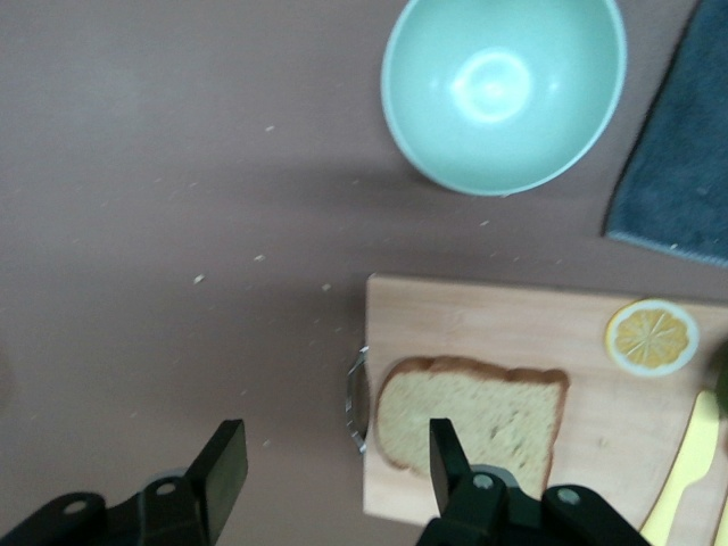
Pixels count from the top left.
From the gripper's fingertips, what is the position of the slice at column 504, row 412, in centimeters? Axes: x right, y down, z forward.
11.7, 4.6, 17.4

